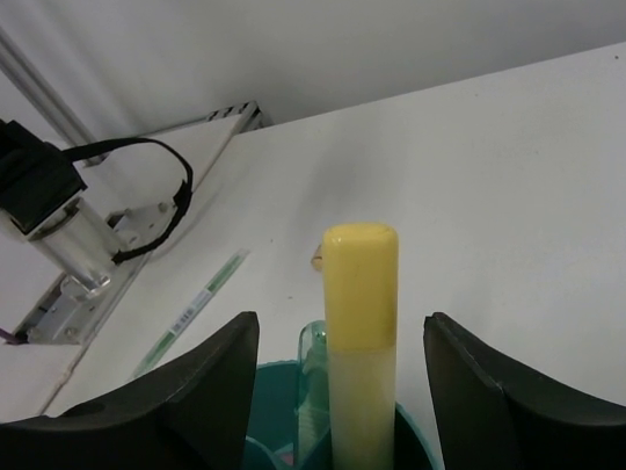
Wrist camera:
What is the distance that the fingertips are from the yellow stick @ (361,360) (meters)?
Approximately 0.013 m
